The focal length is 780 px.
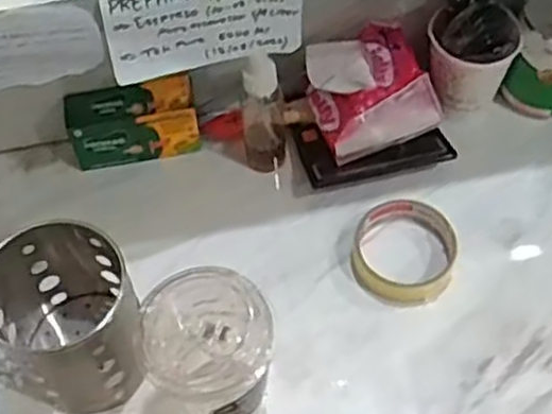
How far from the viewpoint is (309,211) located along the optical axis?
69.5 cm

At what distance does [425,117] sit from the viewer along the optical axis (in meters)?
0.669

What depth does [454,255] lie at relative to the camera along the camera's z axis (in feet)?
2.145

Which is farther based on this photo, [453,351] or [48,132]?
[48,132]

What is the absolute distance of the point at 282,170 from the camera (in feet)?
2.419

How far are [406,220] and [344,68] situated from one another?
0.455 feet

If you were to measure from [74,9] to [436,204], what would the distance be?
1.150ft

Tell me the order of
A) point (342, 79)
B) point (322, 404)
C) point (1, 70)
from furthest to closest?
point (342, 79) → point (322, 404) → point (1, 70)

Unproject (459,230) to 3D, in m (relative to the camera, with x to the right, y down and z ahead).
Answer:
(0.155, 0.020, 0.672)

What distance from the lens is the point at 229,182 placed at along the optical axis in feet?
2.428

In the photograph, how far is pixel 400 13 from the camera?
682 millimetres

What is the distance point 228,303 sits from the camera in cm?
49.8

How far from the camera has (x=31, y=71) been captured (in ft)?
1.696

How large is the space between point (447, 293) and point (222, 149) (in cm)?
24.5

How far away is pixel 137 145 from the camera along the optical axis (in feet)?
2.299

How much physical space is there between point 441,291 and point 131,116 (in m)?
0.302

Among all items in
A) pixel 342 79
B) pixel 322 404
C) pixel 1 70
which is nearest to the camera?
pixel 1 70

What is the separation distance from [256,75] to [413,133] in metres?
0.148

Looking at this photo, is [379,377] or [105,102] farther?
[105,102]

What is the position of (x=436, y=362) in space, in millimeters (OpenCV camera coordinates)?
(125, 121, 614)

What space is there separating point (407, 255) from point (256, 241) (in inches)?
5.07

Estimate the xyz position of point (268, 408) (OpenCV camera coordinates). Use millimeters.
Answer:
(-6, 153, 598)
